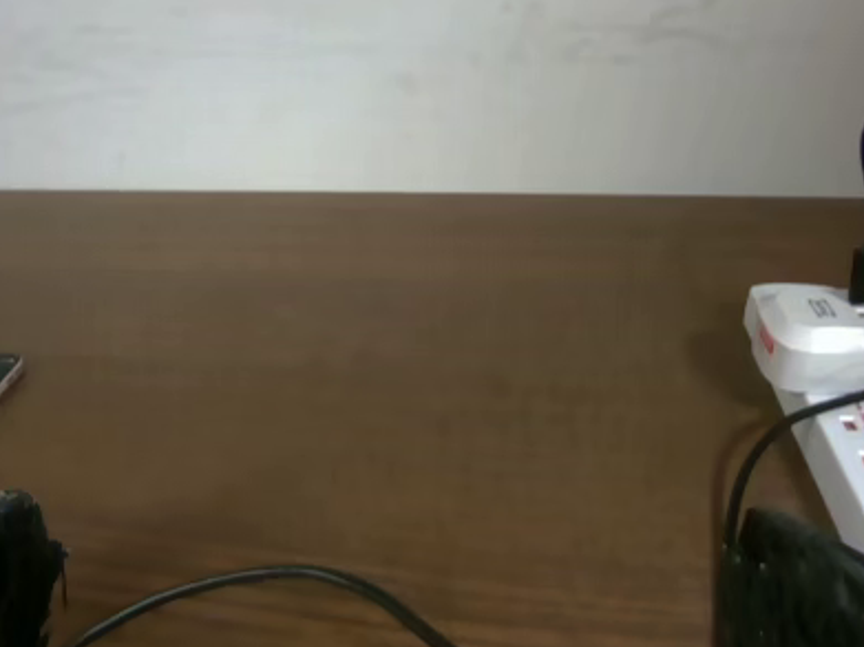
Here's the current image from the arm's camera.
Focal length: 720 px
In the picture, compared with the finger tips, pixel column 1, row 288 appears higher.
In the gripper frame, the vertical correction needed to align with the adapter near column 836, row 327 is 8.9 cm down.
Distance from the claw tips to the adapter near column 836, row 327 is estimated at 31.0 cm.
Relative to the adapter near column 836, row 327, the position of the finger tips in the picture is lower.
